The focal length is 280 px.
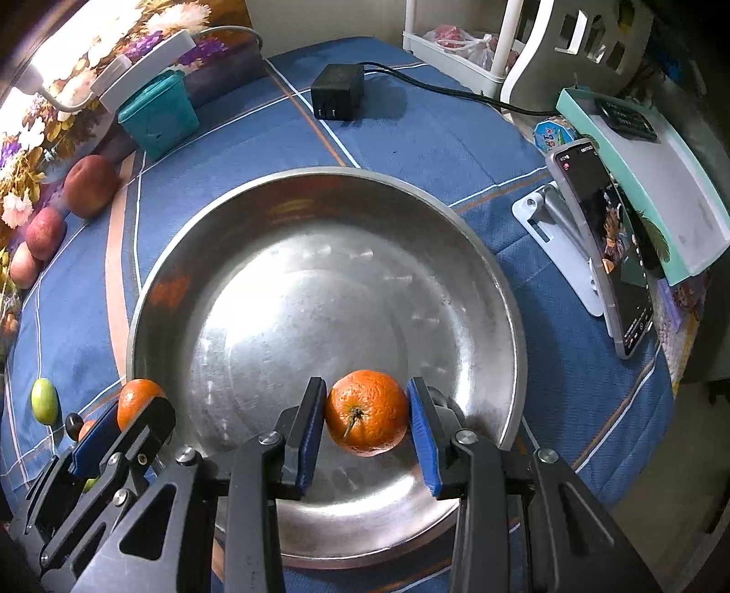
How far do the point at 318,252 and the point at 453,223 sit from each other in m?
0.09

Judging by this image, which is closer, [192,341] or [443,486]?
[443,486]

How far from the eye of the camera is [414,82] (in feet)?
0.78

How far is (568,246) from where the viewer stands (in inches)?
6.94

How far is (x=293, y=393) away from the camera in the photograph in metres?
0.16

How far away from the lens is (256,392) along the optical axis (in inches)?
6.19

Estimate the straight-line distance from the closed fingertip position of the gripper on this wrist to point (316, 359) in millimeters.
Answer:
45

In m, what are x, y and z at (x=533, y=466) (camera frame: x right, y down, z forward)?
(0.052, 0.047, 0.065)

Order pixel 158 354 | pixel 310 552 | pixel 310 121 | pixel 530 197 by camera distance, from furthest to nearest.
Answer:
pixel 310 121 > pixel 530 197 > pixel 158 354 > pixel 310 552

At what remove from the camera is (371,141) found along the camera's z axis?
0.21 metres

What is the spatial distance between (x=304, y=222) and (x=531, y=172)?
0.21 m

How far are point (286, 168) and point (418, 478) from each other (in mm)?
241

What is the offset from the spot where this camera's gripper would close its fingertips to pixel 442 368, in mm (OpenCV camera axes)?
(45, -5, 28)

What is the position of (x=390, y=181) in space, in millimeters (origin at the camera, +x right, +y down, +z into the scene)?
(16, -80, 156)

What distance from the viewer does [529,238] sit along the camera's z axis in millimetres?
183

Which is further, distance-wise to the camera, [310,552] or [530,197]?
[530,197]

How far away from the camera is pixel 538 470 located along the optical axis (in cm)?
6.1

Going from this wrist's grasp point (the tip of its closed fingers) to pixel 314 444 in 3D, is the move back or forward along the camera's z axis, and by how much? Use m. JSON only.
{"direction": "back", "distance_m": 0.042}

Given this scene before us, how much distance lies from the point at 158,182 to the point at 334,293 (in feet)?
0.75

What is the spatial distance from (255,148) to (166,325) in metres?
0.17

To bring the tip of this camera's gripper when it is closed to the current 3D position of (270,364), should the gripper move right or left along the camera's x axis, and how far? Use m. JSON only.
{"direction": "left", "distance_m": 0.057}

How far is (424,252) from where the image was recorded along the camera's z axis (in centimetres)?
16.8

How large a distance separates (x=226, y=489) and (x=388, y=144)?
0.822 ft

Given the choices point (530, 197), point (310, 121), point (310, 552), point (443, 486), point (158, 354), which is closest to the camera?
point (443, 486)

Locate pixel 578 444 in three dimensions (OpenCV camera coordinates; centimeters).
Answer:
(15.3, 9.3, 13.9)

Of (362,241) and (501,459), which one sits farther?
(362,241)

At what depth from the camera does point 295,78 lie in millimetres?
250
